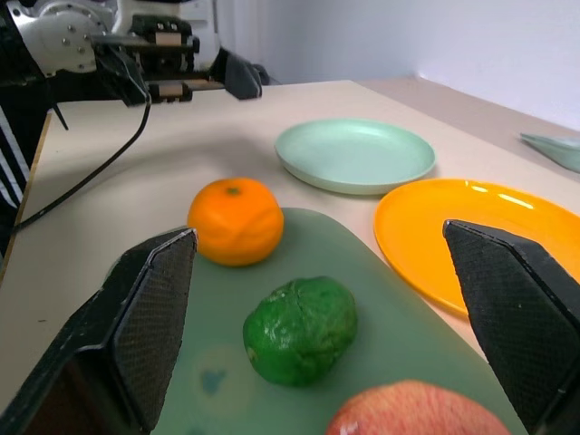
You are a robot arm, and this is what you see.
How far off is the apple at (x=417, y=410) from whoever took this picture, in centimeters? 14 centimeters
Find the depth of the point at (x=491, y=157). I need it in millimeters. 486 millimeters
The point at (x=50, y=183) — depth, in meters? 0.39 meters
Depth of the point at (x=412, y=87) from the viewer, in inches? 31 inches
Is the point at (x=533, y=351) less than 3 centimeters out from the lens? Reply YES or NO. NO
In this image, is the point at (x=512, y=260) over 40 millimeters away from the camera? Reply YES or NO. YES
